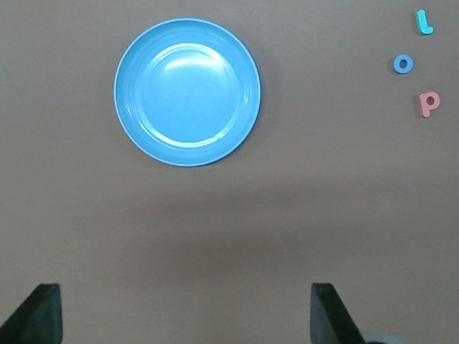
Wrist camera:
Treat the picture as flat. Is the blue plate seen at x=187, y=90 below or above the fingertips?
Above.
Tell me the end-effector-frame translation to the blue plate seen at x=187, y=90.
Left 1.1 inches, then up 3.3 inches, then forward 16.8 inches.
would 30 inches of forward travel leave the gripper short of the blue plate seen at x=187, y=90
No.
